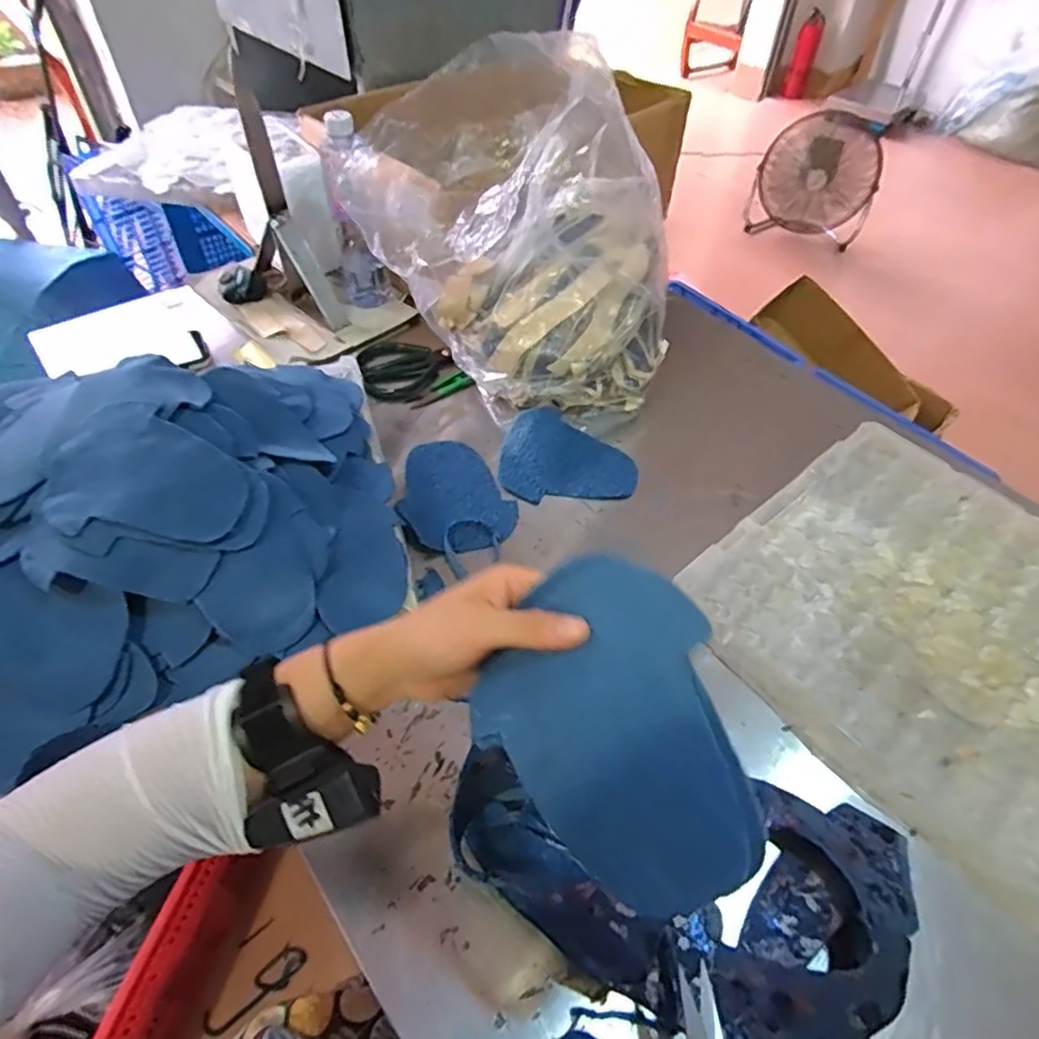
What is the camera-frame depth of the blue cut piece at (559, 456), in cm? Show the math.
Edge pixels: (497, 467), (637, 467)
Real size parallel to the image plane: about 15.7 cm
Apparent size = 637 - 497 = 140 px
Focal length: about 620 px
Distance = focal length * real size / apparent size = 620 * 15.7 / 140 = 69.5 cm
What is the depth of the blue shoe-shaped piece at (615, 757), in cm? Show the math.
Edge pixels: (524, 599), (755, 875)
Real size parallel to the image plane: about 17.3 cm
Apparent size = sqrt((755 - 524)^2 + (875 - 599)^2) = 360 px
Distance = focal length * real size / apparent size = 620 * 17.3 / 360 = 29.8 cm
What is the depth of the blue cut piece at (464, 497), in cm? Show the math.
Edge pixels: (396, 507), (517, 507)
Real size parallel to the image plane: about 13.0 cm
Apparent size = 517 - 396 = 121 px
Distance = focal length * real size / apparent size = 620 * 13.0 / 121 = 66.6 cm
